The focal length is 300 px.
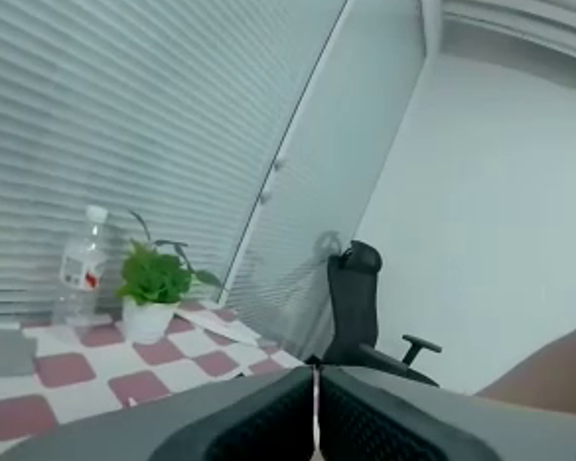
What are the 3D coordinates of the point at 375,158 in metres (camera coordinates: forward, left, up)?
(1.667, -0.513, 0.425)

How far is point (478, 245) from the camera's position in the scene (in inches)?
64.16

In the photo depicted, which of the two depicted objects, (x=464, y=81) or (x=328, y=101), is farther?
(x=464, y=81)

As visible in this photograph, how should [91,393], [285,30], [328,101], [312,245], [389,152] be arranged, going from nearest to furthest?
[91,393] < [285,30] < [328,101] < [312,245] < [389,152]

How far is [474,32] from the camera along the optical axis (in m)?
1.684

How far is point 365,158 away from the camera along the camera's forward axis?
153.0cm

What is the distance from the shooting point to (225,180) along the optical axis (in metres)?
0.750

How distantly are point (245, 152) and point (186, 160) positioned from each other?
0.614 ft

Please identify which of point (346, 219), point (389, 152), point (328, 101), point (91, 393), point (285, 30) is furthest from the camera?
point (389, 152)

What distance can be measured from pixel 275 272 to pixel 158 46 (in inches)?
34.44

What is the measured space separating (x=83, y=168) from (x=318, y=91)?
0.742 meters

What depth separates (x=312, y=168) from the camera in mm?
1095

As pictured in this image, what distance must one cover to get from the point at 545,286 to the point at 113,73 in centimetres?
223.2

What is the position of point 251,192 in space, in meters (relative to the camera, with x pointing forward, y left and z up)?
(0.852, 0.106, 0.111)

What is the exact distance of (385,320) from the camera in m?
1.800

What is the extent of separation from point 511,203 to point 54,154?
211.3cm

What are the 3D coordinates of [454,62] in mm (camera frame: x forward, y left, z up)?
(1725, -1156, 1192)

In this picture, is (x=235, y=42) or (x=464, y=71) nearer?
(x=235, y=42)

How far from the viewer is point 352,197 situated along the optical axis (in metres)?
1.588

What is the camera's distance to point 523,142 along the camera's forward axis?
154.3cm

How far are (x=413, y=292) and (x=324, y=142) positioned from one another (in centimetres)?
117.6

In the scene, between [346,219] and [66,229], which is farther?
[346,219]

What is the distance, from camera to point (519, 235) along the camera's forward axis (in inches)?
60.47
